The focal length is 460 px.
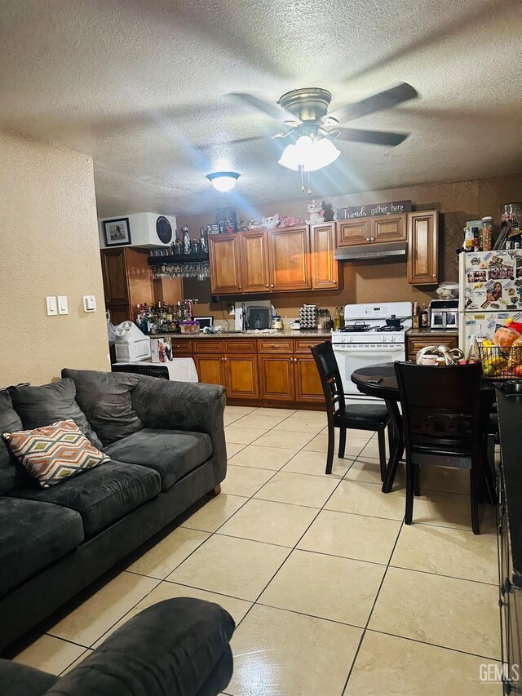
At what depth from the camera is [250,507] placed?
9.82 ft

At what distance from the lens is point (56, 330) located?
10.5 ft

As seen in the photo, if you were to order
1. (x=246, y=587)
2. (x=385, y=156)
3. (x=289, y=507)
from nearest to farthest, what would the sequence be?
(x=246, y=587) < (x=289, y=507) < (x=385, y=156)

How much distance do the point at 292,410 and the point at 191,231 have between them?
2.91 metres

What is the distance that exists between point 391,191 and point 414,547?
4.11 metres

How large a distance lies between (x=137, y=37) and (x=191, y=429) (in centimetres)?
221

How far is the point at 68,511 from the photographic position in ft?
6.77

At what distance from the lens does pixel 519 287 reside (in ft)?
13.2

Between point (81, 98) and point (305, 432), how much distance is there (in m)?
3.35

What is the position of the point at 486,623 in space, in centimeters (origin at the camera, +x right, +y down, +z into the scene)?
(93, 113, 187)

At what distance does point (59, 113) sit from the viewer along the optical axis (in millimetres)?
2701

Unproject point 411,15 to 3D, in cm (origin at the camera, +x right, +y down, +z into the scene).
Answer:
(64, -141, 193)

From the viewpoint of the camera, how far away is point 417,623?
74.7 inches

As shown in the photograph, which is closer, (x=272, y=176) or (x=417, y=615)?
(x=417, y=615)

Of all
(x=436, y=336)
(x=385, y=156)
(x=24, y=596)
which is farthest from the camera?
(x=436, y=336)

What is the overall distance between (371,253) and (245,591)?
3.88 meters

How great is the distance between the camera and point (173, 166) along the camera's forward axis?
3896mm

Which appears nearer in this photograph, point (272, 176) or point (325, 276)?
point (272, 176)

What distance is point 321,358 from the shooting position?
3.41m

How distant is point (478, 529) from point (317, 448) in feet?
5.55

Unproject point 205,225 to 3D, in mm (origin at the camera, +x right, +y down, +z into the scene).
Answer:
(-763, -1696, 6320)

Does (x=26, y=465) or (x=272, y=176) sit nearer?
(x=26, y=465)

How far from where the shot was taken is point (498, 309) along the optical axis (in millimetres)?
4109
